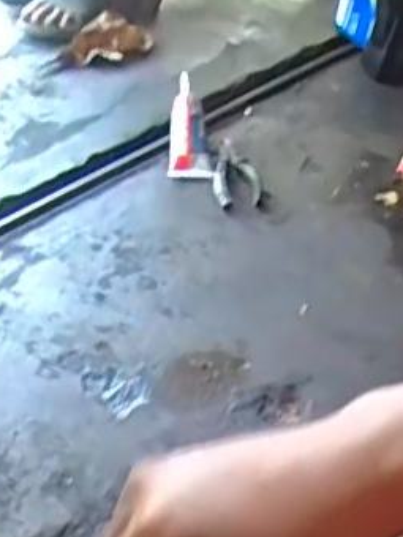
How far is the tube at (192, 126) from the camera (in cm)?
126.4
